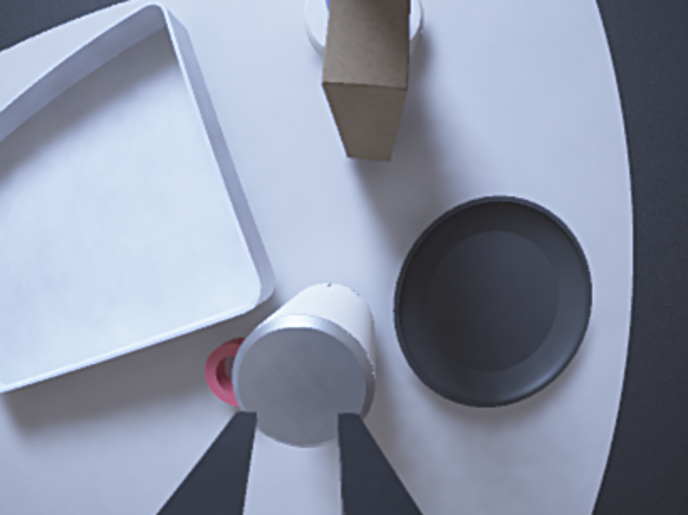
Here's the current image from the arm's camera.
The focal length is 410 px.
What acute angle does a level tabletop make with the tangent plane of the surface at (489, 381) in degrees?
23°
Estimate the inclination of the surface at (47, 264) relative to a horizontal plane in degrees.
0°
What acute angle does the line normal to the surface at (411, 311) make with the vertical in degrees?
27°
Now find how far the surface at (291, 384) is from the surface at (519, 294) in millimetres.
187 mm
